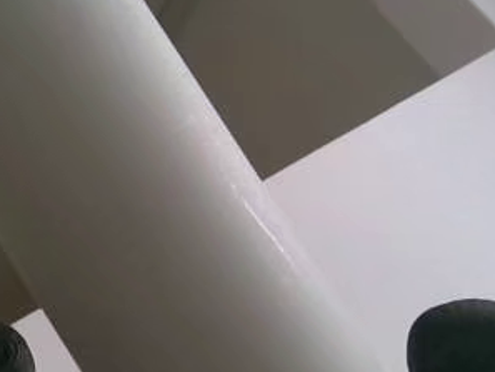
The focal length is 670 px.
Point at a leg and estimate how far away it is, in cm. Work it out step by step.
Pixel: (182, 296)
Opposite edges: (66, 344), (270, 215)
Size in the image = √((270 − 66)² + (344 − 215)²) = 241 px
Physical size ≈ 3.0 cm
Distance = focal length × physical size ÷ size in the image = 670 × 3.0 ÷ 241 = 8.3 cm
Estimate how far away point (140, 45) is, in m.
0.083
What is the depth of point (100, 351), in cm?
8.2
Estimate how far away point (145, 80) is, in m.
0.081
